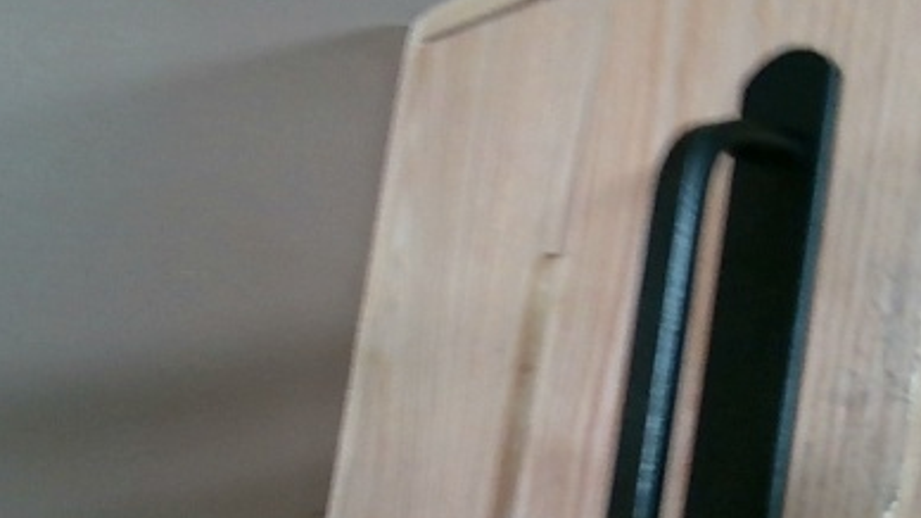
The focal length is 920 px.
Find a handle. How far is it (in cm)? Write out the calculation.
Location: (782, 139)
Opposite edges: (617, 434), (787, 459)
Apparent size = √((787 - 617)² + (459 - 434)²) = 172 px
Real size ≈ 3.8 cm
Depth = focal length × real size / apparent size = 920 × 3.8 / 172 = 20.3 cm
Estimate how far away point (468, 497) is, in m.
0.338
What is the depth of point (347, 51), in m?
0.430
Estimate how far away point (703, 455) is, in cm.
21.8
